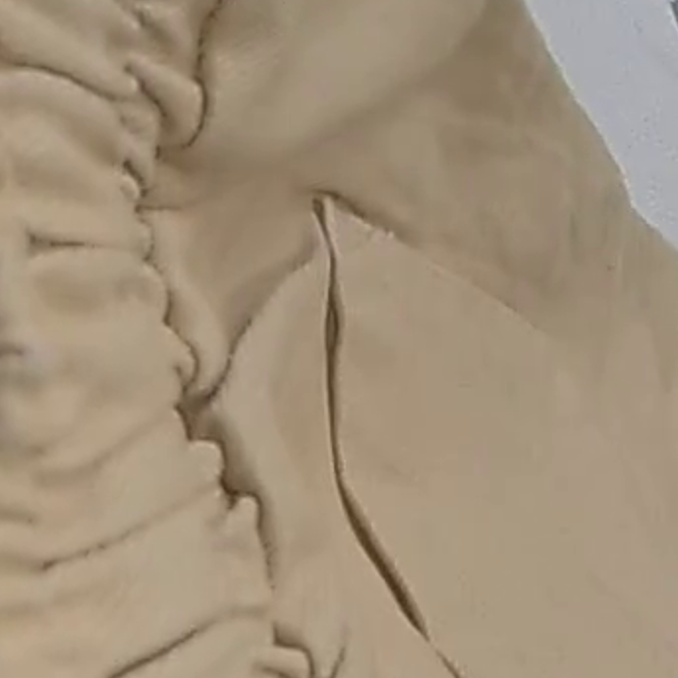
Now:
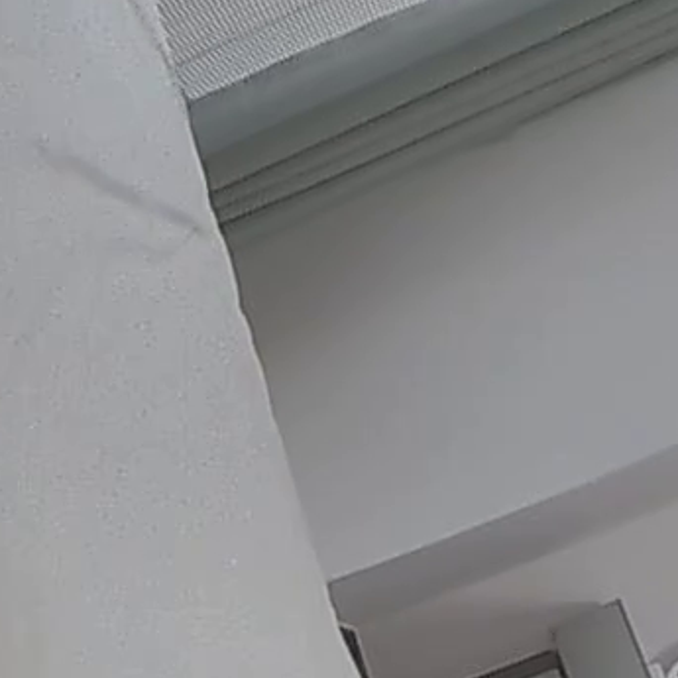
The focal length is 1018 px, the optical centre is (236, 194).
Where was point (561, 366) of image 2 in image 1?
out of view
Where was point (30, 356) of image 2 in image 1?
out of view
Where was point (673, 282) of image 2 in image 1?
out of view
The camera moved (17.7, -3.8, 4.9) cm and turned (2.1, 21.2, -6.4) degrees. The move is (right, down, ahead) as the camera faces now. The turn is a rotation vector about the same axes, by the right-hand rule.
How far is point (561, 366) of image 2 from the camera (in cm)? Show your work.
Match in image 1: out of view, so can't triangulate
Depth by eye ≈ 195.2 cm
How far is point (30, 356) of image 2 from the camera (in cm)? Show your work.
Match in image 1: out of view, so can't triangulate
Depth by eye ≈ 61.5 cm
